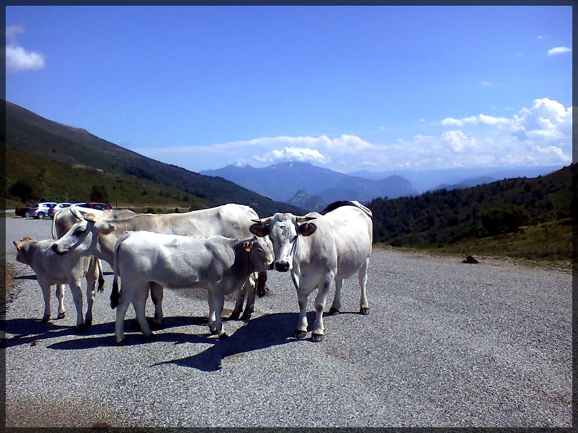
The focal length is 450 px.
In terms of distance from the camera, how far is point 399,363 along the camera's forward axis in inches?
307

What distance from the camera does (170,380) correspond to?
6.95 meters

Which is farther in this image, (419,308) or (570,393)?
(419,308)

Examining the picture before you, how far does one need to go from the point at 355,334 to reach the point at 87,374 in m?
5.10

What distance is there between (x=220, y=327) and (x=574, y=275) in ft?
47.1

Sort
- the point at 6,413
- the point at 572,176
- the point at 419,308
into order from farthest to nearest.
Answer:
the point at 572,176 > the point at 419,308 > the point at 6,413

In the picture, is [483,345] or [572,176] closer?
[483,345]

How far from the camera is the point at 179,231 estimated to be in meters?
10.6

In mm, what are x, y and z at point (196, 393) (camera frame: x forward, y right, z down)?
(6551, -1351, 2583)

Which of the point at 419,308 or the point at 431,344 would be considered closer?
the point at 431,344

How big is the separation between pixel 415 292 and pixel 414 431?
27.6ft

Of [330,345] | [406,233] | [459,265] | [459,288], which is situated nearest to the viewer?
[330,345]

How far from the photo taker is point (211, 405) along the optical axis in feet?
20.4

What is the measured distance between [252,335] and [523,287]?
9.98 metres

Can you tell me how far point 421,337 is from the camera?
918cm

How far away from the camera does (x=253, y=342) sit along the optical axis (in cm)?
873

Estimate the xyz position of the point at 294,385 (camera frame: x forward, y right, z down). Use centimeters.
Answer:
(685, 8, 258)

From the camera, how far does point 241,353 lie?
812 centimetres

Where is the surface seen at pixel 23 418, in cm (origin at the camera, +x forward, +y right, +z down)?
(586, -345, 262)

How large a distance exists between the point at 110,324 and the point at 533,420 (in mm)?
8147

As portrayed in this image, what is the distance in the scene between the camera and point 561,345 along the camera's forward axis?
8.87 meters

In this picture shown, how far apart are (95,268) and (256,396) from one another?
18.5 feet

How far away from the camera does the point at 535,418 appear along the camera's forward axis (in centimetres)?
598
